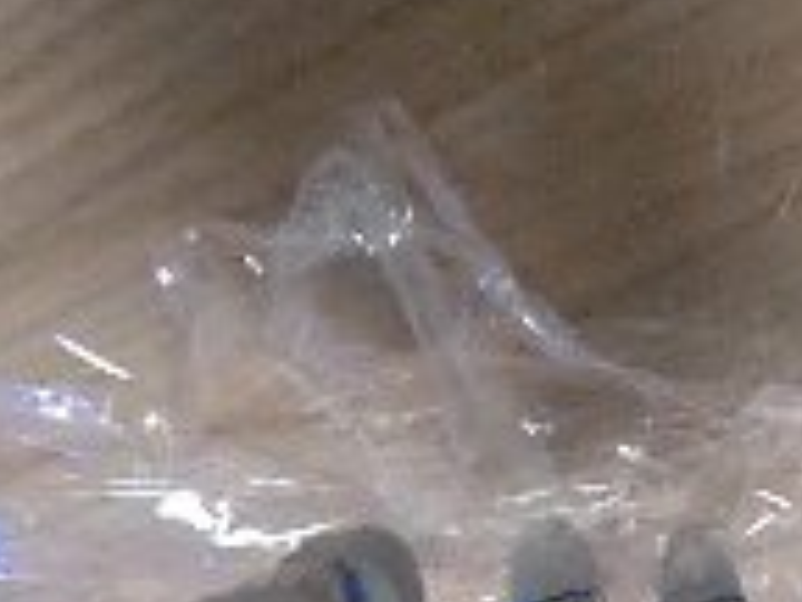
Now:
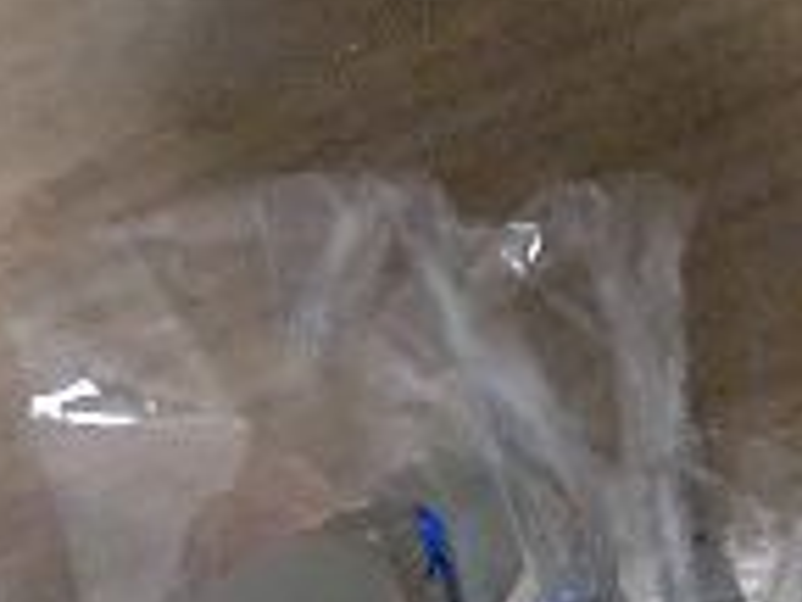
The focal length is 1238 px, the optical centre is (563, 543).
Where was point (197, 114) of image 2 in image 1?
out of view
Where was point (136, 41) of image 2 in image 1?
out of view
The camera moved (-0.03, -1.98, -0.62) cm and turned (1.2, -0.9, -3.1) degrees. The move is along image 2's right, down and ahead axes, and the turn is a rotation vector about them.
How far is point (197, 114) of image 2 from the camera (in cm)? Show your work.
In image 1: out of view, so can't triangulate
Depth by eye: about 13.1 cm
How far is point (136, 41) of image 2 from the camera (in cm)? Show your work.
In image 1: out of view, so can't triangulate
Depth by eye: about 12.3 cm
